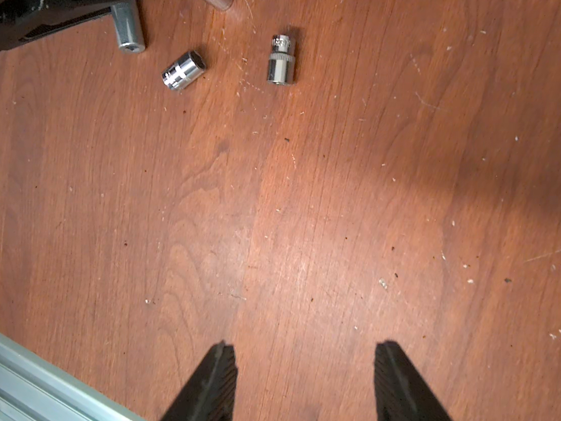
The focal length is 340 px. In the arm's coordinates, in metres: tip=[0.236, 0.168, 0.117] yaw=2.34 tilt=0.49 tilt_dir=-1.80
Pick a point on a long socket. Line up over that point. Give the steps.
Long socket: at (127, 27)
Going straight down, the gripper lands at: (364, 254)
Gap right in the image ≈ -0.157 m
Gap up in the image ≈ 0.133 m
Image right, in the arm's axes = (cos(yaw), sin(yaw)) = (cos(2.34), sin(2.34)) = (-0.696, 0.718)
Image up, in the arm's axes = (-sin(yaw), cos(yaw)) = (-0.718, -0.696)
Move = gap right × image right + gap up × image up = -0.157 × (-0.696, 0.718) + 0.133 × (-0.718, -0.696) = (0.014, -0.205) m
Target = tip + move = (0.236, 0.168) + (0.014, -0.205) = (0.250, -0.037) m
Distance to move = √(0.014² + (-0.205)²) = 0.205 m
Lined up already (within 0.02 m)? 0.205 ≥ 0.02, so no
